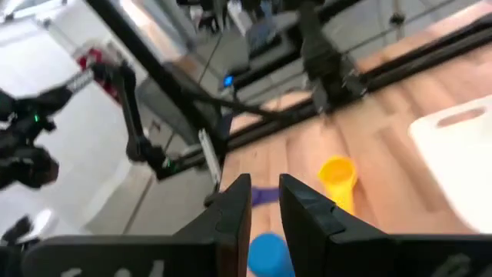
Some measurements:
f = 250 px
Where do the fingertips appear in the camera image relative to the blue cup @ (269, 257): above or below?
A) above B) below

A

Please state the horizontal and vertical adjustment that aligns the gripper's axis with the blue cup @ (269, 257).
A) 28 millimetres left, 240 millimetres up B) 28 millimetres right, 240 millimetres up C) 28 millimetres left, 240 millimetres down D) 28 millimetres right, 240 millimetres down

D

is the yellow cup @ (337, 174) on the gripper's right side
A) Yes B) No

A

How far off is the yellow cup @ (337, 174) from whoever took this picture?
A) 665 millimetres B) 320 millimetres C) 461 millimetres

C

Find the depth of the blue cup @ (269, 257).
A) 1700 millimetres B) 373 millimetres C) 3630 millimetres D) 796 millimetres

B

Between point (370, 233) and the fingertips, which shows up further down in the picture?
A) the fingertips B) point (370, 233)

B

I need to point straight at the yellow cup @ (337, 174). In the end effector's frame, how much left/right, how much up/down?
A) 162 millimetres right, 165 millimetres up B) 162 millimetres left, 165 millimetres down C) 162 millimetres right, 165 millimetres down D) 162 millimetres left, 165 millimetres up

C

